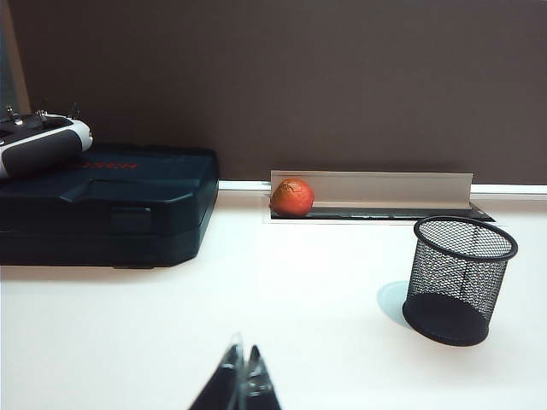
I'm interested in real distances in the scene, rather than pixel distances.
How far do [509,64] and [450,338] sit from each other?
20.73 inches

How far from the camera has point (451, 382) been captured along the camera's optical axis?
0.32 meters

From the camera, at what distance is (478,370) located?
338 mm

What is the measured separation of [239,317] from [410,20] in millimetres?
540

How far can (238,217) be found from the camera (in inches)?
24.88

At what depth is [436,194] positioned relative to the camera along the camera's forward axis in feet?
2.35

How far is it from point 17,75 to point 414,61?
660mm

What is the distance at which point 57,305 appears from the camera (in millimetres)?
404

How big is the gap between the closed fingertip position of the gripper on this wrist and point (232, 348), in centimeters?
27.6

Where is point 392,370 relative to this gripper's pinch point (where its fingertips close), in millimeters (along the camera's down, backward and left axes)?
(103, -240, -105)

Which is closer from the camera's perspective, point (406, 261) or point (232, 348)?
point (232, 348)

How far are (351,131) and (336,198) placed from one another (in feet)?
0.41

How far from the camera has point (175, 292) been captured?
0.43 meters

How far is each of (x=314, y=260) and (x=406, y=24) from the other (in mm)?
420

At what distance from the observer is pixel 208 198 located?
585mm

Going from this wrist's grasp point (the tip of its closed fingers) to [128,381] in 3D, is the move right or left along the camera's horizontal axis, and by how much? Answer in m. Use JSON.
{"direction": "left", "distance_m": 0.114}

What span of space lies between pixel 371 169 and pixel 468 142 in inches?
7.18

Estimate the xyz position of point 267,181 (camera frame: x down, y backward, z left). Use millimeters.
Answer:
(-47, -734, 26)

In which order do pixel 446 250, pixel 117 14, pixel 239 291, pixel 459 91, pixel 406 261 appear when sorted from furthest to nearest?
pixel 459 91 → pixel 117 14 → pixel 406 261 → pixel 239 291 → pixel 446 250

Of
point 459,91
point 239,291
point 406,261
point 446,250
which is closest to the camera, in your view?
point 446,250

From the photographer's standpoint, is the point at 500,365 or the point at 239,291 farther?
the point at 239,291

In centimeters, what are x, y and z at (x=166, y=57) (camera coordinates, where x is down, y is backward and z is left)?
(-24.4, -63.9, 18.8)

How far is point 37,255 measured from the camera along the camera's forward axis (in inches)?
18.48

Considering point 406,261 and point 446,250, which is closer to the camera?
point 446,250

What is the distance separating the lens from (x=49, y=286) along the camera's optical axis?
43.6 centimetres

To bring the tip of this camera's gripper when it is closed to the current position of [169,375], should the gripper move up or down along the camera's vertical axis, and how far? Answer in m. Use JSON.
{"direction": "down", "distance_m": 0.102}

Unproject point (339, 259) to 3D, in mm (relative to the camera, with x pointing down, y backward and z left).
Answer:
(70, -512, -78)
